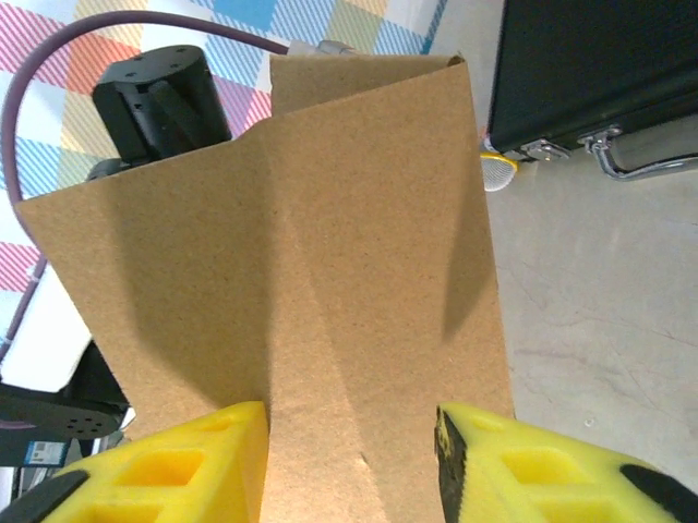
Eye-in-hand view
In an image editor, if I drag the gripper horizontally until it overlaps the chrome handle at pixel (597, 144), which direction, right or left, do I drag?
right
If you stood opposite the camera facing the lens, which side is the chrome handle at pixel (597, 144) on, right or left?
left
